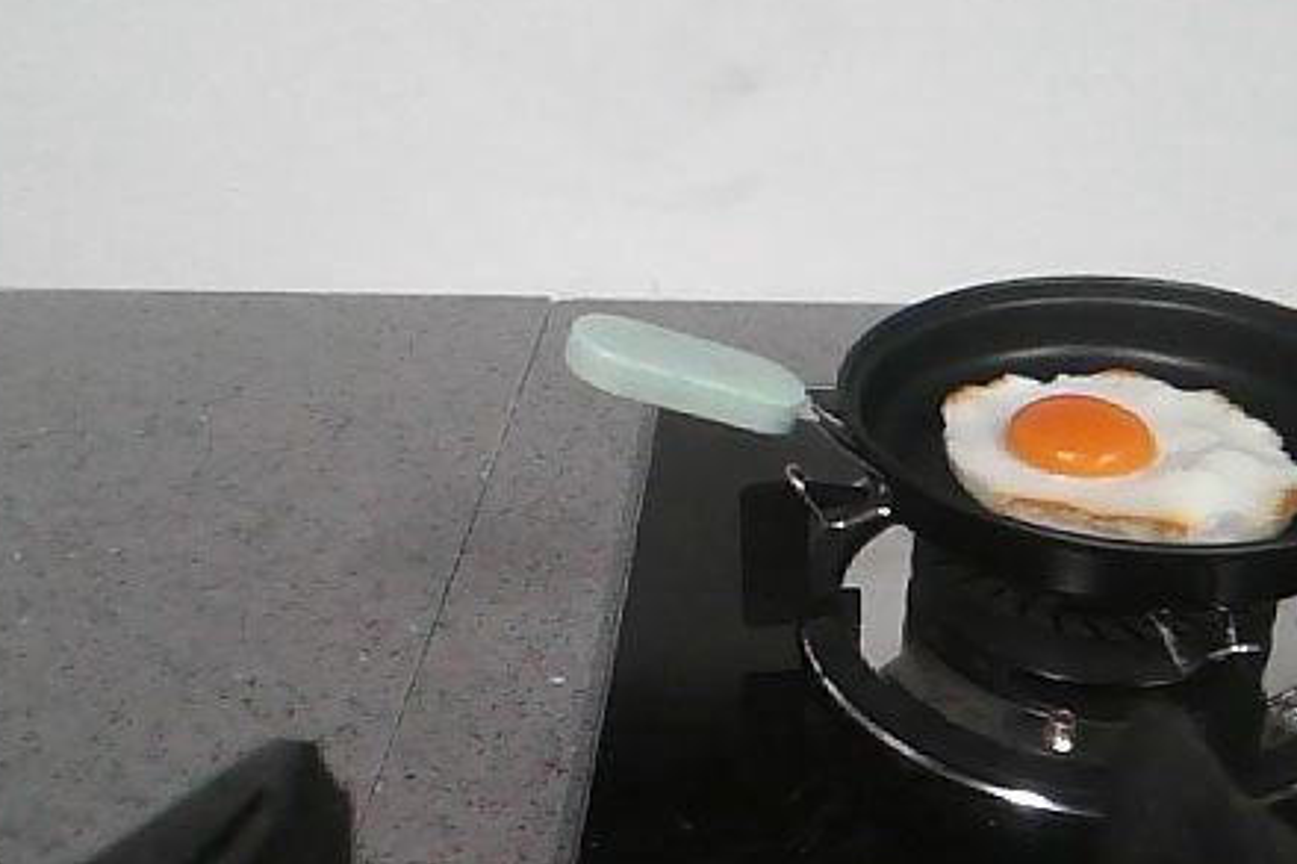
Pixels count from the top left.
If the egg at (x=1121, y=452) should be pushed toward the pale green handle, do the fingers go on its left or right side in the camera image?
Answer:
Right
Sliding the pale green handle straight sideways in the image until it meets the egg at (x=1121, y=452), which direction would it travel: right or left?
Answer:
Right
